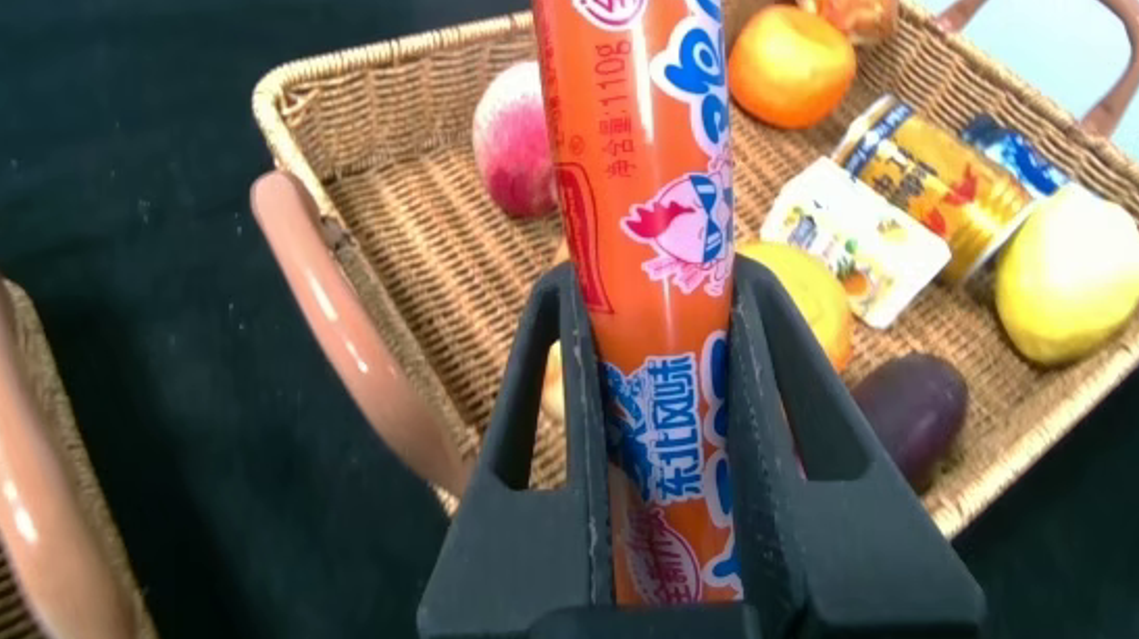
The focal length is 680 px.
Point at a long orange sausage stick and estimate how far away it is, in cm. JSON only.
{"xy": [640, 159], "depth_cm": 9.5}
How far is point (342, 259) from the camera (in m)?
0.228
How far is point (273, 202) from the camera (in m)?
0.183
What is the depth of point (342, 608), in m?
0.236
